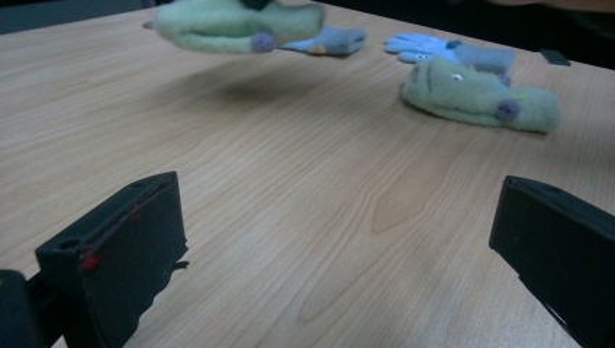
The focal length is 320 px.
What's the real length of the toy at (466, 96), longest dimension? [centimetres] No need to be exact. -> 12
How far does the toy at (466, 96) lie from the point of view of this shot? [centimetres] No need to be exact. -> 24
